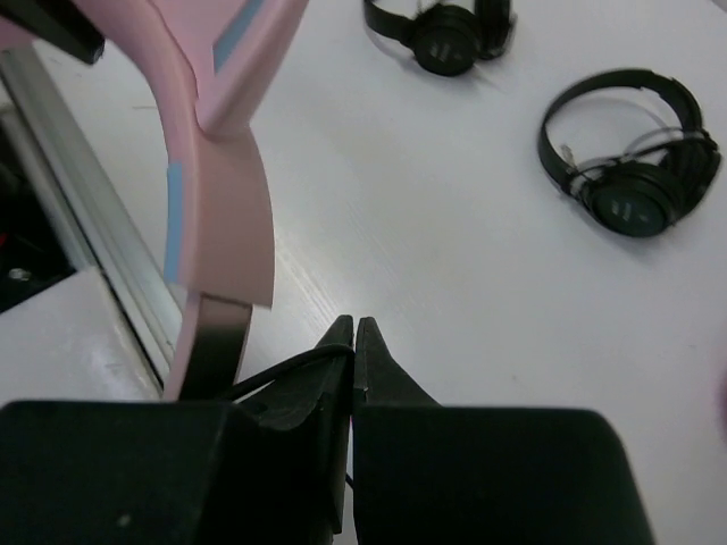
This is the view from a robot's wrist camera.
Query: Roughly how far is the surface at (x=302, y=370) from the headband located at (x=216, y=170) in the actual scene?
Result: roughly 0.044 m
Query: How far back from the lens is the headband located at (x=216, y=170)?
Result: roughly 0.086 m
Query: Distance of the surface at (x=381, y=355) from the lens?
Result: roughly 0.105 m
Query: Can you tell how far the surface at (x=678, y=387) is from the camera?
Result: roughly 0.362 m
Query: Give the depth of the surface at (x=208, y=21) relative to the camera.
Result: roughly 0.088 m
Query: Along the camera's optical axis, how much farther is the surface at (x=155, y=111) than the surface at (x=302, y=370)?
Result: roughly 0.345 m
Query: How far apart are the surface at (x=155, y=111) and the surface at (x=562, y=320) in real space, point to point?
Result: roughly 0.433 m
